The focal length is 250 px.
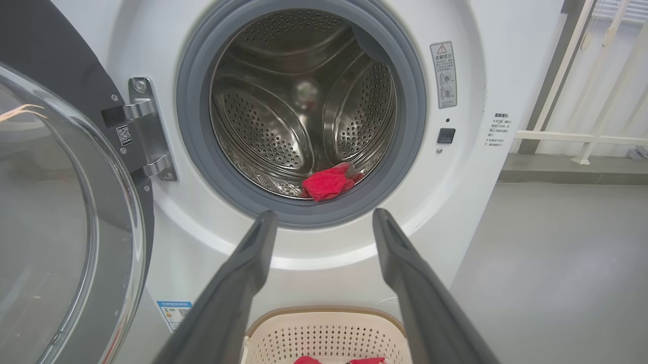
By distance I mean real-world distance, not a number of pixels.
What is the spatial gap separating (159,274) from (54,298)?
0.752ft

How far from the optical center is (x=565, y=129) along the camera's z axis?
51.03 inches

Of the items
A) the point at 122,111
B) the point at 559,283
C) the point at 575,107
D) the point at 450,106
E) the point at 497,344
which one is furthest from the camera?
the point at 575,107

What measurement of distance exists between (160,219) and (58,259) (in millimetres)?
160

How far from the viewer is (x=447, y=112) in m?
0.34

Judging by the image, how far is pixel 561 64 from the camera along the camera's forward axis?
1.14 meters

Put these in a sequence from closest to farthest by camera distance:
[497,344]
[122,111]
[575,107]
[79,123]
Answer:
[79,123]
[122,111]
[497,344]
[575,107]

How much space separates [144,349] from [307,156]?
586 mm

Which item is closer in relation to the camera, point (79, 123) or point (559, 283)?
point (79, 123)

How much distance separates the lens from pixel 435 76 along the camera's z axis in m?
0.31

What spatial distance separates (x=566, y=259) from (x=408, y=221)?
753 mm

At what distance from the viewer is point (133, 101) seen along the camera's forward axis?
294 mm

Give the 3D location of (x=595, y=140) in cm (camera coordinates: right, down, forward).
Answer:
(146.6, -20.0, 126.3)

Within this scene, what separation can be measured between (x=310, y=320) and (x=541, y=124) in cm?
153.6

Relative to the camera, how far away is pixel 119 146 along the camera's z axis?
26.1cm

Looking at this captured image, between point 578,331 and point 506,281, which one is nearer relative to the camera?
point 578,331

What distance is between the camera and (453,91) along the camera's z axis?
32.3cm

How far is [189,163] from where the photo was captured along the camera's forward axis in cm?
34.8

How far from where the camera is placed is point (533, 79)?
0.30m

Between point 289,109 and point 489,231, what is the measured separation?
817 millimetres

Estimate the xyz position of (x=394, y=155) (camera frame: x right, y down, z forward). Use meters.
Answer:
(0.106, -0.031, 0.374)

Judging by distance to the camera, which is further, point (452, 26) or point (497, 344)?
point (497, 344)

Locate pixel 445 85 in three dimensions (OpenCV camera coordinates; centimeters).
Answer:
(15.8, -11.9, 31.9)
